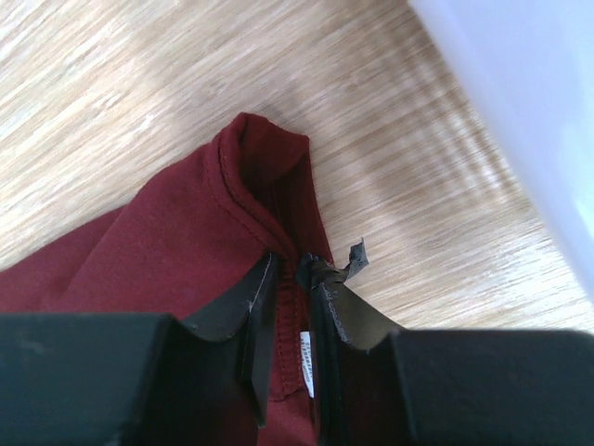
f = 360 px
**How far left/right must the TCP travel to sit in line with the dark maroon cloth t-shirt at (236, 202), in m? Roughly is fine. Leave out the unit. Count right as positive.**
-0.02

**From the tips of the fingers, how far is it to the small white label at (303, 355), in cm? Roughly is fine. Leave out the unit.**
4

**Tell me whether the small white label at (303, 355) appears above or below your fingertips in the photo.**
below

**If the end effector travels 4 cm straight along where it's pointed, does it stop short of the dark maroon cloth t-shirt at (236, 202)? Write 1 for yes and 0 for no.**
0

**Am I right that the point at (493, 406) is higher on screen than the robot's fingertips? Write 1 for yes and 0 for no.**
0

